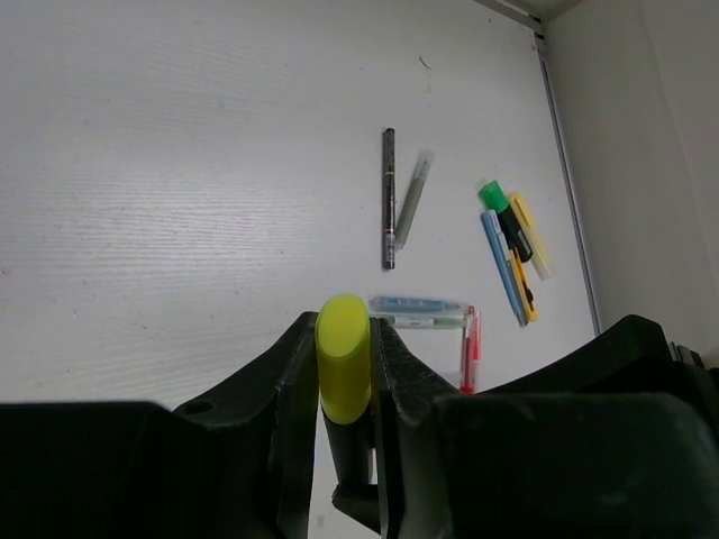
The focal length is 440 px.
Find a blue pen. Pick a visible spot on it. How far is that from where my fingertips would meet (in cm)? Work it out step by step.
Where the fingertips would meet: pixel (345, 323), depth ≈ 14.9 cm
Blue pen: pixel (500, 249), depth ≈ 50.3 cm
Forward = object depth - fingertip depth = 50.3 - 14.9 = 35.4 cm
Right of the fingertips ≈ 16.3 cm
Down from the fingertips ≈ -4.6 cm
Total distance = √(forward² + right² + down²) = √(35.4² + 16.3² + (-4.6)²) = 39.2 cm
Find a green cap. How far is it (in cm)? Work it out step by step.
Position in the image: (492, 197)
Edge pixels: (486, 186), (502, 210)
Size in the image = √((502 - 486)² + (210 - 186)²) = 29 px
Physical size ≈ 3.4 cm
Distance = focal length × physical size / size in the image = 440 × 3.4 / 29 = 51.6 cm
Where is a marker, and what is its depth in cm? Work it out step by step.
Position in the image: (388, 139)
Edge pixels: (388, 128), (388, 270)
Size in the image = 270 - 128 = 142 px
Physical size ≈ 14.2 cm
Distance = focal length × physical size / size in the image = 440 × 14.2 / 142 = 44.0 cm
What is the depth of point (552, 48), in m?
0.725
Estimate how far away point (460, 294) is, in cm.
46.2
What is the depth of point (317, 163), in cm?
38.1
